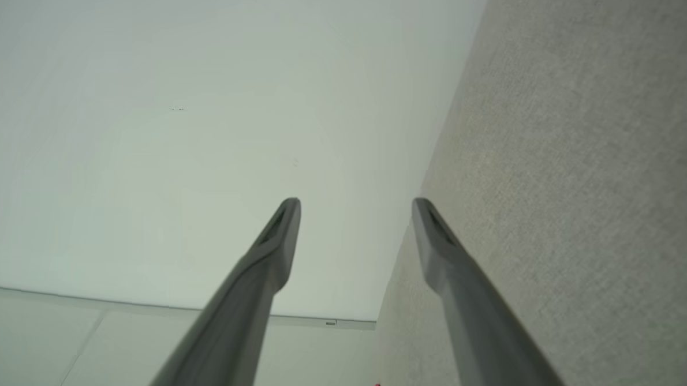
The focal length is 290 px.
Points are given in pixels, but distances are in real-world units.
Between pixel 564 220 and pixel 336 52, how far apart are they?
470mm

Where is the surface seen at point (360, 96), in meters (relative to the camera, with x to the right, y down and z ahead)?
(0.034, -0.194, 0.560)

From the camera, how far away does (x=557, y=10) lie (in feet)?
0.604

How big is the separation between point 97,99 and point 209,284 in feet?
2.073

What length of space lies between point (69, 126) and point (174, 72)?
1.032 feet

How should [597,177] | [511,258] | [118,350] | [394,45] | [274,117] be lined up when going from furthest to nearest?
[118,350] > [274,117] > [394,45] > [511,258] > [597,177]

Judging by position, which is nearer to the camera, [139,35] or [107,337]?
[139,35]

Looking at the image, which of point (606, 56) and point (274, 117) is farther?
point (274, 117)

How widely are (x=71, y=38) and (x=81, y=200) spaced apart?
44.3 cm

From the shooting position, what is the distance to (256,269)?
7.8cm

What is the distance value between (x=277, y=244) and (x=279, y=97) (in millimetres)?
543

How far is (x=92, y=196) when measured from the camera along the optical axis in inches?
29.88

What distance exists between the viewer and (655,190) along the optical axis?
11.6 cm

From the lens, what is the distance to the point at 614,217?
133 millimetres

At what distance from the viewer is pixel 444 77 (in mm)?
526

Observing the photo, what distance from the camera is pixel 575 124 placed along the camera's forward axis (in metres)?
0.161

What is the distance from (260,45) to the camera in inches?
20.46

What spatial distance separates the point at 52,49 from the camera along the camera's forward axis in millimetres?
540

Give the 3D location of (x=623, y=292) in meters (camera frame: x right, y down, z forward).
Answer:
(0.134, 0.048, 0.125)

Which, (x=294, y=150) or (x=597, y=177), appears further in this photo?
(x=294, y=150)

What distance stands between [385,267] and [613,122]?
776 millimetres

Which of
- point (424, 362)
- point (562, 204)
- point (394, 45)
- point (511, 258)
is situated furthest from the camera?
point (394, 45)

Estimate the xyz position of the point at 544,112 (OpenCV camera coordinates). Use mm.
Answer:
(139, -56, 188)
